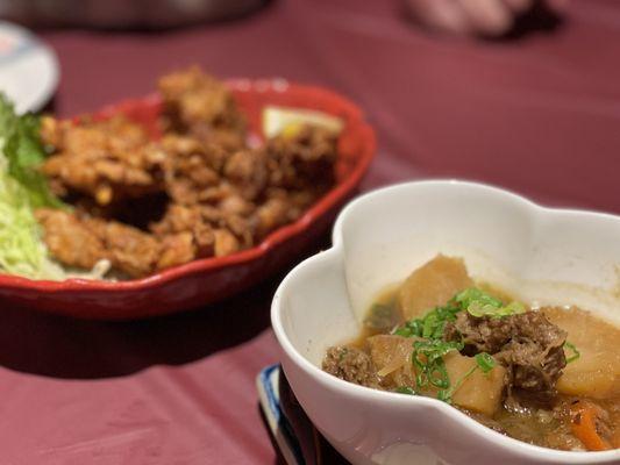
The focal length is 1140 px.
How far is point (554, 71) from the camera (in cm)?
73.5
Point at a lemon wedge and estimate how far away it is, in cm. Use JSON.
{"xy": [297, 121], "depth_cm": 59.1}
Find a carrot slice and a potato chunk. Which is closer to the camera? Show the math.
Carrot slice: pixel (588, 427), depth ≈ 37.8 cm
Potato chunk: pixel (433, 285), depth ≈ 43.1 cm
Compare the depths: 37.8 < 43.1
Closer to the camera: carrot slice
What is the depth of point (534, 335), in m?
0.388
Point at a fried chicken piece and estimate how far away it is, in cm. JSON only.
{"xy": [98, 242], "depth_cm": 48.1}
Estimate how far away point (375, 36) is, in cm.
80.0
